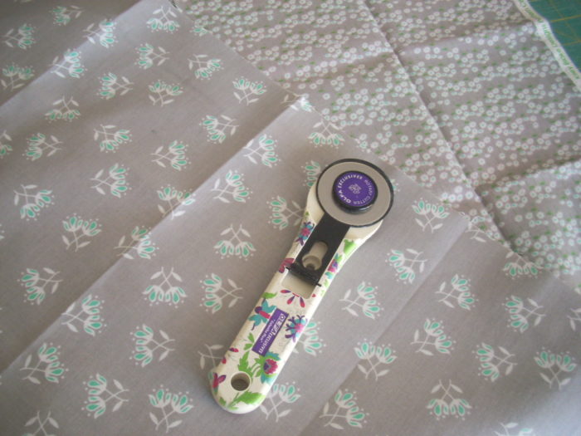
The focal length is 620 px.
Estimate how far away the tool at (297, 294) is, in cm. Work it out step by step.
Opposite edges: (373, 165), (215, 401)
True span across the line of sight ≈ 16.4 cm
Span in pixels = √((373 - 215)² + (401 - 165)²) = 284 px
Depth = focal length · true span / span in pixels = 620 · 16.4 / 284 = 35.8 cm
